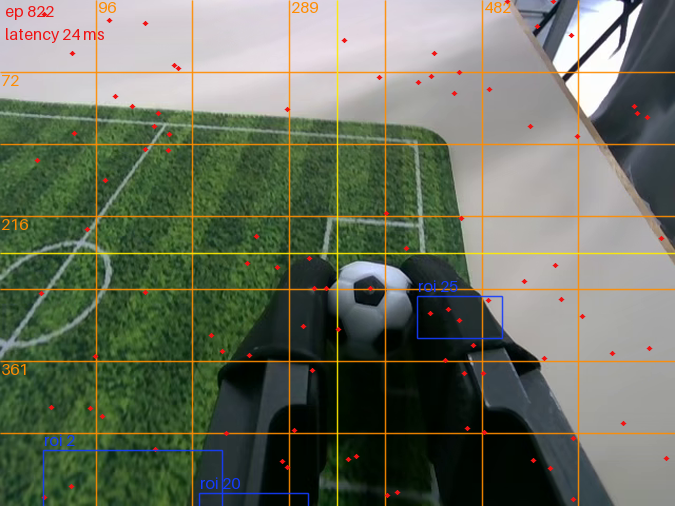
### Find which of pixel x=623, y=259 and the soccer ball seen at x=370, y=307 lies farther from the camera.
pixel x=623, y=259

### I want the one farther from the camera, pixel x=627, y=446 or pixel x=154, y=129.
pixel x=154, y=129

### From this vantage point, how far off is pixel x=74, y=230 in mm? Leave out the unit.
135

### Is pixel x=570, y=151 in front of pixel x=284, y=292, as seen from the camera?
No.

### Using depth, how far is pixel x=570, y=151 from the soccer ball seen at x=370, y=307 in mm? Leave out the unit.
129

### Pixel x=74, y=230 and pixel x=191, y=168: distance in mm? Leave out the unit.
45

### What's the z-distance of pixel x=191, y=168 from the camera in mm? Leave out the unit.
156

